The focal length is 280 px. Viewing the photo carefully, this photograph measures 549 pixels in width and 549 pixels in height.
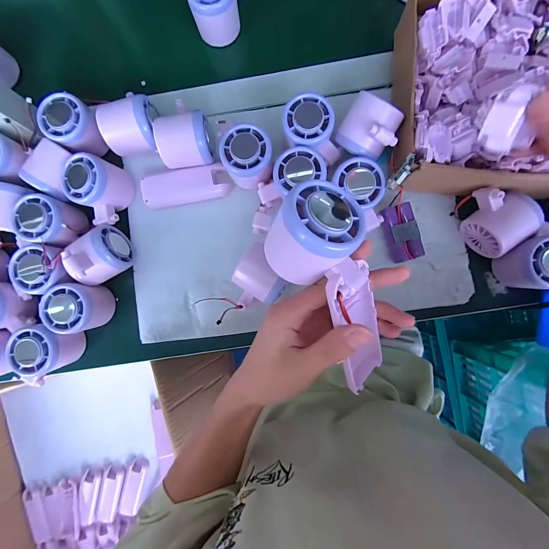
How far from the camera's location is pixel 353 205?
0.189 meters

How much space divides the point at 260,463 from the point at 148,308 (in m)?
0.216

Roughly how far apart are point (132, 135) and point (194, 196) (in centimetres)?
10.1

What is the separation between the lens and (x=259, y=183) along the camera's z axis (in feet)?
1.071

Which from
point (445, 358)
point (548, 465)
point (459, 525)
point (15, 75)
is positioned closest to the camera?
point (459, 525)

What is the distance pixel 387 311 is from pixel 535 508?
0.167m

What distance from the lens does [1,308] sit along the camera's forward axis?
0.321 metres

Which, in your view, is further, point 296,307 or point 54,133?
point 54,133

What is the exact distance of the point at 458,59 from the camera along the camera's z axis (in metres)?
0.294

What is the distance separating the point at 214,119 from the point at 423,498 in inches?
16.92

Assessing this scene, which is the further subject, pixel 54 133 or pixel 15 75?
pixel 15 75

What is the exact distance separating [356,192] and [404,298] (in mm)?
156

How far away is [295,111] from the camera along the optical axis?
0.980 ft

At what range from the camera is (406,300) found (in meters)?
0.361

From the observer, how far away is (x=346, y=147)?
307 mm

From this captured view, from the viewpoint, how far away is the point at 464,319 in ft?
2.571

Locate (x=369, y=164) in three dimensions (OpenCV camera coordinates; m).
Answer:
(0.099, -0.114, 0.294)

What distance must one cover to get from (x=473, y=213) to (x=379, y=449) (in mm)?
275

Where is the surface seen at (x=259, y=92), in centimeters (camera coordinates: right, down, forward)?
(-1.9, -24.0, 37.3)

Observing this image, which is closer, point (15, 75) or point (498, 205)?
point (498, 205)

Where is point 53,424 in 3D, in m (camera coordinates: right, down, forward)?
(-0.476, 0.322, 0.606)

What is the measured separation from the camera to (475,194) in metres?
0.313

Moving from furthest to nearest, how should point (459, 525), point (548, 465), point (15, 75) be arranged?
point (15, 75), point (548, 465), point (459, 525)
